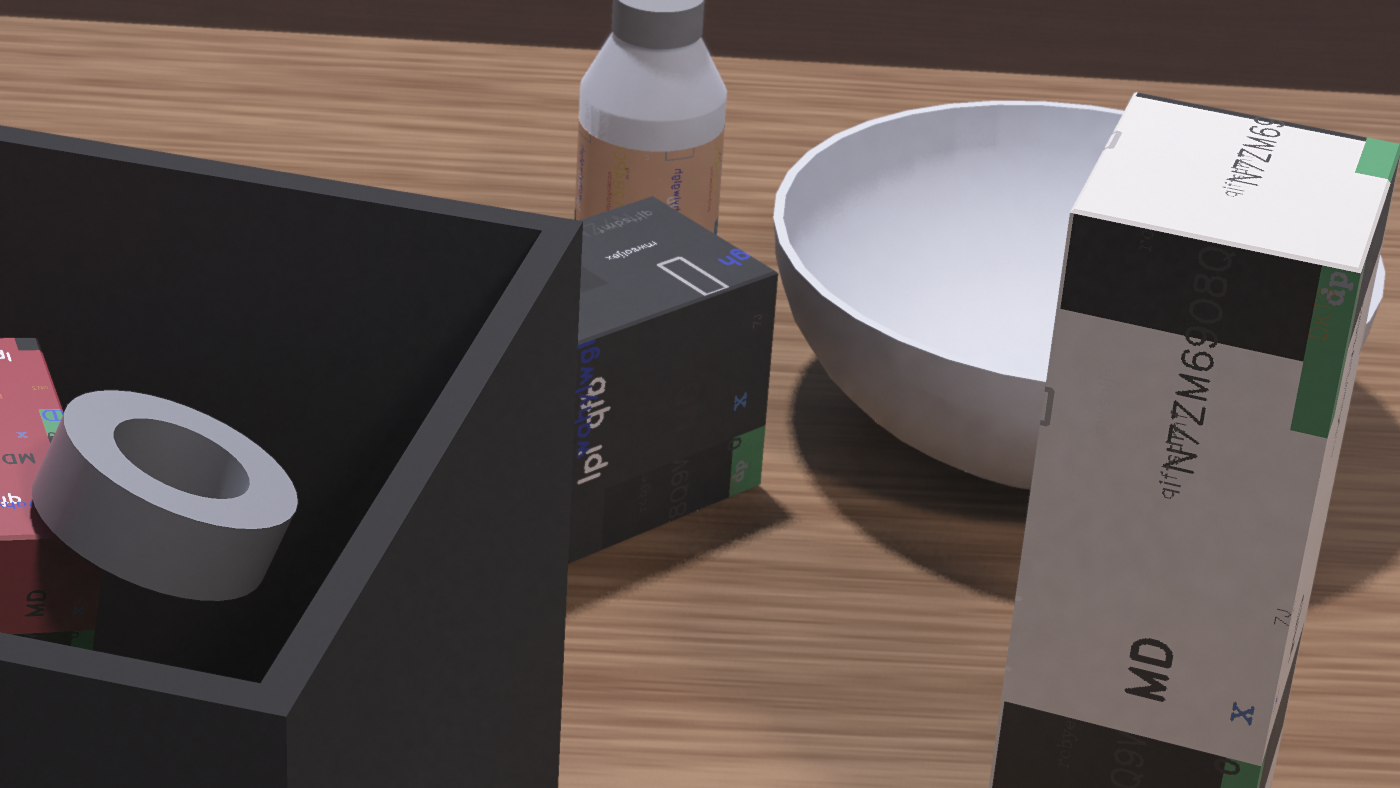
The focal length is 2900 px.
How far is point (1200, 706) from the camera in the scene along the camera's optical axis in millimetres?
689

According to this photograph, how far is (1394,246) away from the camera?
106.9 centimetres

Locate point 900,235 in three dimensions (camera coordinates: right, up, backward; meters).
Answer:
(0.068, 0.054, -0.985)

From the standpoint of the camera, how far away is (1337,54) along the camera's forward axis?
9.018ft

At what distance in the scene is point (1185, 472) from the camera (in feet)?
2.164

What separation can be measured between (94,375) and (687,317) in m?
0.190

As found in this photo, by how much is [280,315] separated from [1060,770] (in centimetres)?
22.1

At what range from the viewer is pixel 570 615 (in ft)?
2.749

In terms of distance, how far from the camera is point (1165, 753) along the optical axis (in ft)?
2.292

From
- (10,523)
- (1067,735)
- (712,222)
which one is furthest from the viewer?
(712,222)

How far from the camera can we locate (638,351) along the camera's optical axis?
838mm

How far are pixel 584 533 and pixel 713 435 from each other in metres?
0.052

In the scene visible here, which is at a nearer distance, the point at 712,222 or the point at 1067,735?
the point at 1067,735

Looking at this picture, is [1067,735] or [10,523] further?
[1067,735]

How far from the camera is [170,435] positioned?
2.146 ft

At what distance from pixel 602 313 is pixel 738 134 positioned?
29.4 centimetres

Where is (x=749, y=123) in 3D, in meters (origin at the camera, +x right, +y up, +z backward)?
(0.019, 0.105, -1.125)

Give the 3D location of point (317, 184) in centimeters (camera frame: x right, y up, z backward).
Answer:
(-9.1, 5.0, -69.1)

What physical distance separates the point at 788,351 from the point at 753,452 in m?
0.090

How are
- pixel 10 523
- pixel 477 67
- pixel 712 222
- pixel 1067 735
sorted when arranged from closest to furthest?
pixel 10 523 < pixel 1067 735 < pixel 712 222 < pixel 477 67

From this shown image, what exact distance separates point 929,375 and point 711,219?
15.4 centimetres

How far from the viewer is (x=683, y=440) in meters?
0.869
